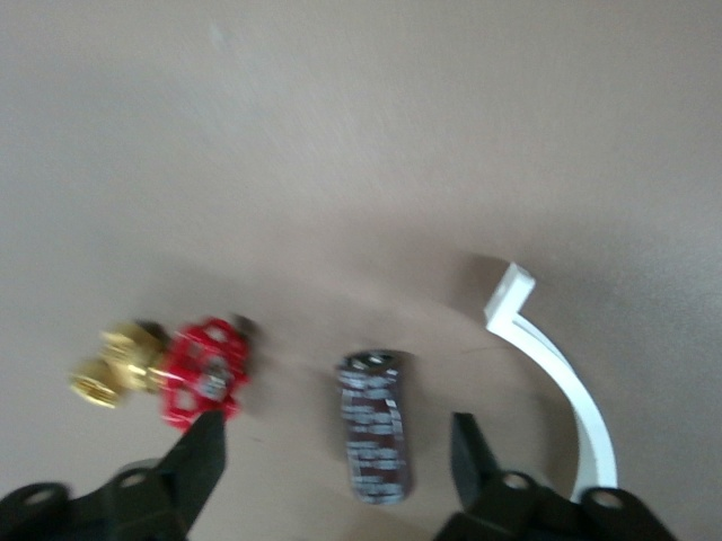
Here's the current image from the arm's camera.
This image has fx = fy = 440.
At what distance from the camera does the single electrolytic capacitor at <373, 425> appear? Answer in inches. 7.1
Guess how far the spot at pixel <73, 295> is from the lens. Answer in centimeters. 22.7
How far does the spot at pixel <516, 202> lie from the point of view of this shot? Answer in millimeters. 183
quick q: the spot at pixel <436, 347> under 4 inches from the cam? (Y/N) N
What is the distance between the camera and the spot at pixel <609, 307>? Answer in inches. 7.2
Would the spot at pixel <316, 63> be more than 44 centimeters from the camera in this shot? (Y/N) N
